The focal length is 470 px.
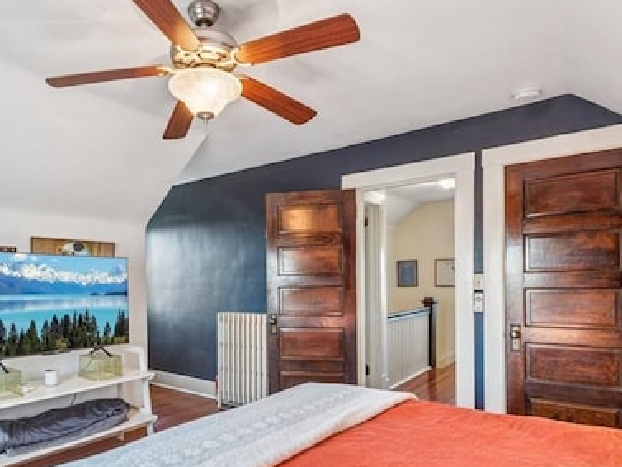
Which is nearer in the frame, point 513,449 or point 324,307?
point 513,449

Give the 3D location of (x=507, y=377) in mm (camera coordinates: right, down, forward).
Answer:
(1261, 958, 3245)

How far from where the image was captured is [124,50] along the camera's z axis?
225 centimetres

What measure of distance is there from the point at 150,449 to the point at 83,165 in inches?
93.1

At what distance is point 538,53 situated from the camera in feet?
8.50

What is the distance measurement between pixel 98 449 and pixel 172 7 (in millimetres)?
3058

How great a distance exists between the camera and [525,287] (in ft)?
10.5

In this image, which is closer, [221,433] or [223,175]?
[221,433]

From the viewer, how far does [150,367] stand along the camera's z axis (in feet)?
17.6

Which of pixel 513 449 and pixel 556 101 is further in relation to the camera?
pixel 556 101

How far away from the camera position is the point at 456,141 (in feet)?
11.7

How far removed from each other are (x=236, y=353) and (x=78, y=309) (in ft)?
5.96

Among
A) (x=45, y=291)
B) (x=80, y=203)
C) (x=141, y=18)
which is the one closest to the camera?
(x=141, y=18)

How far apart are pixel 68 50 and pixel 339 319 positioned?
8.61 ft

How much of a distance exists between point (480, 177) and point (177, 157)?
2252mm

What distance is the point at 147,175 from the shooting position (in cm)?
363

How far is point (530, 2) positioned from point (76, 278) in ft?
9.67

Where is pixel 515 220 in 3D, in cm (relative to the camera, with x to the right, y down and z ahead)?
(129, -7, 328)

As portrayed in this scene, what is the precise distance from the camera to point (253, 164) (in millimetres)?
4579

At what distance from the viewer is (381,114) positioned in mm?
3356

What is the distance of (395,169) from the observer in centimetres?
377

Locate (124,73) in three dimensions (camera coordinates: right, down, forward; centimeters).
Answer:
(-75, -63, 180)

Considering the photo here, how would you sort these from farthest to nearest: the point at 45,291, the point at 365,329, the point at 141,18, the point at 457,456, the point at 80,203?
1. the point at 365,329
2. the point at 80,203
3. the point at 45,291
4. the point at 141,18
5. the point at 457,456
